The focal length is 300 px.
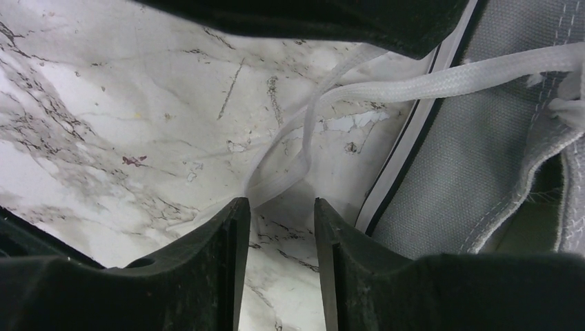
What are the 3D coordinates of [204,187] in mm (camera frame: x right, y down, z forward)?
(-49, 11, 163)

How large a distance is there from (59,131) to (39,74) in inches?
1.19

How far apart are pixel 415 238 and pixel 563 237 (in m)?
0.043

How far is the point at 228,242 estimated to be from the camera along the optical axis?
0.319 feet

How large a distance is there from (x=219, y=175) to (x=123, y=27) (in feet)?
0.278

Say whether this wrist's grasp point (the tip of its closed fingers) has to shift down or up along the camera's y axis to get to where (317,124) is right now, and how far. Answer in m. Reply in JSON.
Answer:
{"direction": "up", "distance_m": 0.040}

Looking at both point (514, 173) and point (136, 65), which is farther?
point (136, 65)

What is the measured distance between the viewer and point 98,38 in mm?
146

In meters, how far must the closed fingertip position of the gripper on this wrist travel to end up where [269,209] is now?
0.016

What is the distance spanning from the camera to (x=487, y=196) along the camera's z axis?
4.00 inches

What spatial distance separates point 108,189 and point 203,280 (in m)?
0.130

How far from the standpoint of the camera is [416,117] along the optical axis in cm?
11.7

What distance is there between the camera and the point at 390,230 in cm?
12.1

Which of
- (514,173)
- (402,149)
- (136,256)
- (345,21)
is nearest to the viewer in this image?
(345,21)

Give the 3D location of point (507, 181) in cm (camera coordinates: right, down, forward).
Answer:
(7.1, 0.5, 9.8)

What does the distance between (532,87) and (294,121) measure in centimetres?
9.2

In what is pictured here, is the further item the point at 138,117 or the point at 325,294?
the point at 138,117

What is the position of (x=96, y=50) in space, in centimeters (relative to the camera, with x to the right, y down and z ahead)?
(-9.8, -5.8, 14.7)

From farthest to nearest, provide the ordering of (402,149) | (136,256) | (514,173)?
(136,256), (402,149), (514,173)

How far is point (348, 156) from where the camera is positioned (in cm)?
14.9

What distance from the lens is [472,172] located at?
0.343 ft

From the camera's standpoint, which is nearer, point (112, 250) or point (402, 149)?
point (402, 149)

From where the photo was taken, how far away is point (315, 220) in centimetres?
15.0

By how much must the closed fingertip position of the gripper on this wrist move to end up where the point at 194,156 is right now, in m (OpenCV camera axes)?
(-0.048, -0.025, 0.009)

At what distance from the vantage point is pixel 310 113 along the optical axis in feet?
0.475

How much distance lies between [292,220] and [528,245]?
0.102 m

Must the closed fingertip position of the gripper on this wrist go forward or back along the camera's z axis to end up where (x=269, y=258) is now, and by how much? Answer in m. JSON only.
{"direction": "forward", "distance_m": 0.022}
